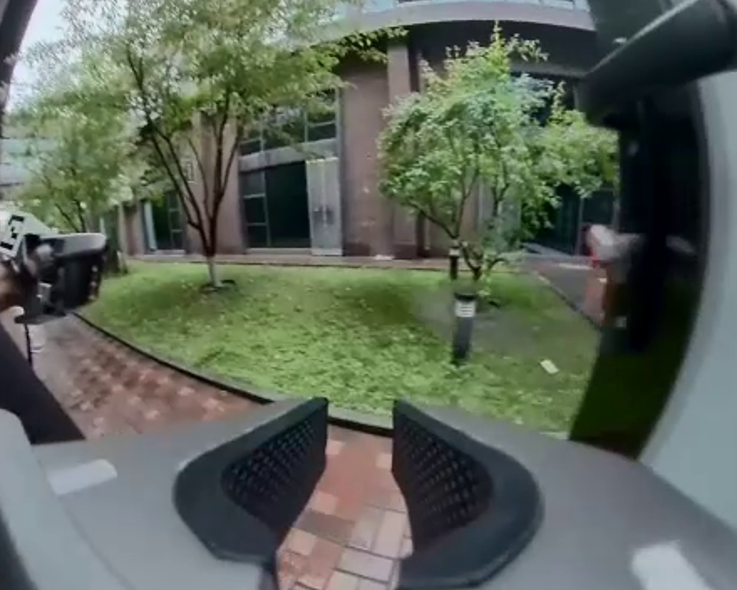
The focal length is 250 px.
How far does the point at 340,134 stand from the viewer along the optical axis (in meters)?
5.834

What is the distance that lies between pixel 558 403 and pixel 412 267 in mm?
3906

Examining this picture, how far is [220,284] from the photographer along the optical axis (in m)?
3.997

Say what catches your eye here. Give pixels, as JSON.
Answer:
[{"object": "handle", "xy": [660, 44]}]

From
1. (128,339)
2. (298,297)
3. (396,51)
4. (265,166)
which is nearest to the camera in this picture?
(128,339)

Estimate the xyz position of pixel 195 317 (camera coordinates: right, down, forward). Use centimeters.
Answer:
(-210.2, 30.0, 272.1)

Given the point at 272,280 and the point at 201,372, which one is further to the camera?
the point at 272,280

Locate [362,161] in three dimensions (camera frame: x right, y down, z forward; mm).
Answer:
(-132, -3349, 5898)

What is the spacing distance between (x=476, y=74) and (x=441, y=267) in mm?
3469

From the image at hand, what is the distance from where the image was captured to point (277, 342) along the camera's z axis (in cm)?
221.5

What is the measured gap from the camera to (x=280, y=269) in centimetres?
513.4

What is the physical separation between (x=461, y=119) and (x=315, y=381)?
231.6 centimetres

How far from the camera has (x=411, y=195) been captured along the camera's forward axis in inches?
95.66

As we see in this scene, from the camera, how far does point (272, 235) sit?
722.1 cm

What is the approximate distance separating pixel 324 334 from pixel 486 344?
1.461m

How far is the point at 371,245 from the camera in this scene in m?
6.441

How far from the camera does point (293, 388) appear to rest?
1631mm

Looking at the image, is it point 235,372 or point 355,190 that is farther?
point 355,190
